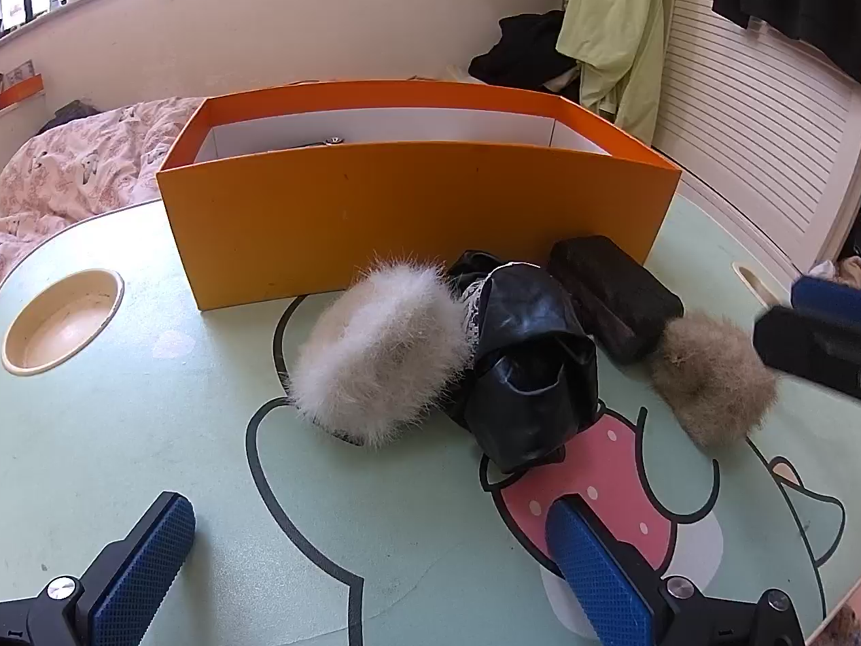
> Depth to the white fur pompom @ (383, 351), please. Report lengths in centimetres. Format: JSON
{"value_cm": 10.5}
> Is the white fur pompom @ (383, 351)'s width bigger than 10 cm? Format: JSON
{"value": false}
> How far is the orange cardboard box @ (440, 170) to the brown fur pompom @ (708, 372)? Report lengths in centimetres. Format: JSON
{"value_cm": 12.4}
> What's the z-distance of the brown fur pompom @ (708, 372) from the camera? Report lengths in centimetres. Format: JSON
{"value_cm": 11.4}
